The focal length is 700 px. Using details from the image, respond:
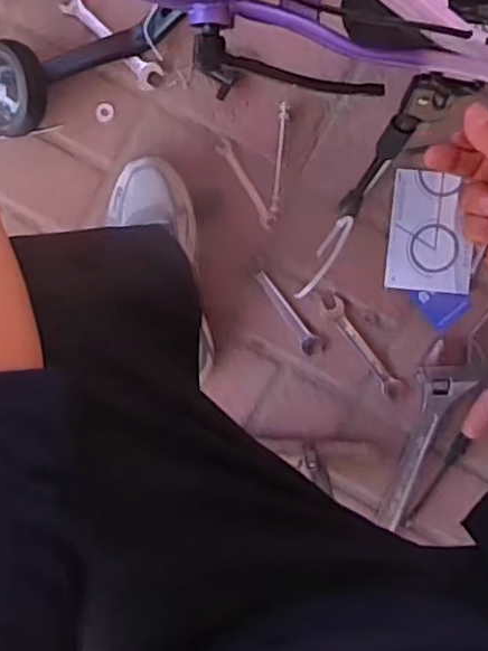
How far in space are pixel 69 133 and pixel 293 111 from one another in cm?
27.3

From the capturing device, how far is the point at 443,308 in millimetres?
868

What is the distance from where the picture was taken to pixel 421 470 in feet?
2.93

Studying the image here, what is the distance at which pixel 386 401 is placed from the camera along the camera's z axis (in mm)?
885

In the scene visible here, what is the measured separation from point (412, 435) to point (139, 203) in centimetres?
43.5

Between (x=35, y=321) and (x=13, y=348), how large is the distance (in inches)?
1.02

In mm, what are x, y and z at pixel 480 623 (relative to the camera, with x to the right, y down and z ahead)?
(139, 175, 438)

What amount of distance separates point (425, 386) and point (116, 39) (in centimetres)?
55.5

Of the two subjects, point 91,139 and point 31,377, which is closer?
point 31,377

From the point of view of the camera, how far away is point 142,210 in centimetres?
79.7

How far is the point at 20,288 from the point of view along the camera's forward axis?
34.3 centimetres

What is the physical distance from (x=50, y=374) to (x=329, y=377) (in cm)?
59.3

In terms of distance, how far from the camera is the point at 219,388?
2.875 ft

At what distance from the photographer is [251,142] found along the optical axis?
837 millimetres

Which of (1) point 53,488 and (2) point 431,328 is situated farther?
(2) point 431,328

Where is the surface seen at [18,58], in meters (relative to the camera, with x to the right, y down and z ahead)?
(-0.248, -0.294, 0.744)

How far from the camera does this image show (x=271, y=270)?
0.86 m

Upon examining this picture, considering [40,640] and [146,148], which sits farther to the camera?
[146,148]

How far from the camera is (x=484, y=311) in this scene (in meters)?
0.86

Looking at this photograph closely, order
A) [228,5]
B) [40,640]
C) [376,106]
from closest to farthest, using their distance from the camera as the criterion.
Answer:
[40,640]
[228,5]
[376,106]

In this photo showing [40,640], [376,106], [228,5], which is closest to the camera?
[40,640]

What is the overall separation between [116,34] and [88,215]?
21.8 cm

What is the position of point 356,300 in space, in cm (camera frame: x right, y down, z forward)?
(13.7, -3.2, 87.2)
